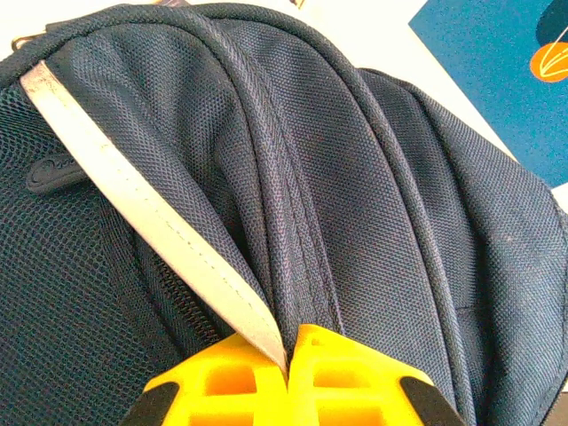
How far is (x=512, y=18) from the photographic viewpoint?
56.9 centimetres

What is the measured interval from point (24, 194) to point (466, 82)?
73.2 cm

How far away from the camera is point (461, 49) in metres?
0.635

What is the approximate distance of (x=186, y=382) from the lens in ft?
0.207

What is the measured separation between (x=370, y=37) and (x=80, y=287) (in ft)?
2.576

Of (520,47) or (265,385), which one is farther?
(520,47)

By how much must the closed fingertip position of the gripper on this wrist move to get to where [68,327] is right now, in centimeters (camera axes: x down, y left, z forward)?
(-0.2, 6.4, 0.7)

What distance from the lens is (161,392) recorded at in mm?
60

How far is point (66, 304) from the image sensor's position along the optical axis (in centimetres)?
10.1

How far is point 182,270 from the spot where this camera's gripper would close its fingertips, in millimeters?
37

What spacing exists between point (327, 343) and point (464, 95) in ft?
2.365

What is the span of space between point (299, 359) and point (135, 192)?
1.98 inches

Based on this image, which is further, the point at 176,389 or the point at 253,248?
the point at 253,248

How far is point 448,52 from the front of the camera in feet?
2.137

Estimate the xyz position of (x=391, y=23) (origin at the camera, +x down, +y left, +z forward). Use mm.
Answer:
(-381, -216, 697)

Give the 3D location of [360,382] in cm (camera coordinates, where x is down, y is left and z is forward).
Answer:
(3.5, -1.6, 7.1)

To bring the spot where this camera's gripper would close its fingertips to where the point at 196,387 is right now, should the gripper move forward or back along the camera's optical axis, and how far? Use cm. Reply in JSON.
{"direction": "back", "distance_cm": 3.2}

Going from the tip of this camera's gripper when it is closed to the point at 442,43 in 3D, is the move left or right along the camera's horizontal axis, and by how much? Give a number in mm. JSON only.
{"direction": "right", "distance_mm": 297}

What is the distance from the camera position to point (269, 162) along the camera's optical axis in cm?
9.0

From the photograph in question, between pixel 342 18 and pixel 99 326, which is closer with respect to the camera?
pixel 99 326

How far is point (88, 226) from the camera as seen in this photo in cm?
10.3

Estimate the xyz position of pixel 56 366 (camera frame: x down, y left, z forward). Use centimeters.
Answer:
(4.5, 6.6, 10.0)

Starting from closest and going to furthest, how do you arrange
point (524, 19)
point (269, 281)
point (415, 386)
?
1. point (415, 386)
2. point (269, 281)
3. point (524, 19)

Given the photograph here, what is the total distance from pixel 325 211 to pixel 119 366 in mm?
75

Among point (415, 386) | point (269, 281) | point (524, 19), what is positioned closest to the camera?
point (415, 386)

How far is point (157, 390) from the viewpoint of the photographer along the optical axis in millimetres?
61
